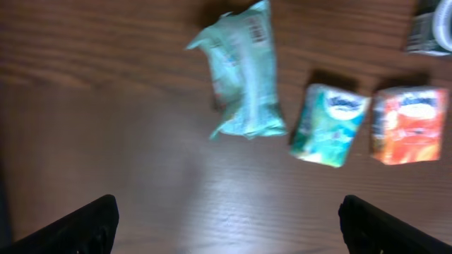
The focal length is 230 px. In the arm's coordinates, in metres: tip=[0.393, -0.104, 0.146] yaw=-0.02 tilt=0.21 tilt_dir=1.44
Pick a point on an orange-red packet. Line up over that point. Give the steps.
Orange-red packet: pixel (410, 109)
Where the gripper would land: (223, 132)
Offset right in the picture ≈ 0.177 m
Offset up in the picture ≈ 0.023 m
Picture right, in the arm's axes = (cos(yaw), sin(yaw)) = (cos(-0.02), sin(-0.02)) = (1.000, -0.020)
Picture up, in the arm's axes = (-sin(yaw), cos(yaw)) = (0.020, 1.000)
Move = offset right · picture right + offset up · picture up = 0.177 · (1.000, -0.020) + 0.023 · (0.020, 1.000) = (0.177, 0.019) m
Target = tip + move = (0.393, -0.104) + (0.177, 0.019) = (0.570, -0.085) m
Distance to move = √(0.177² + 0.019²) = 0.178 m
Lined up to begin with (within 0.02 m)? 0.178 ≥ 0.02, so no
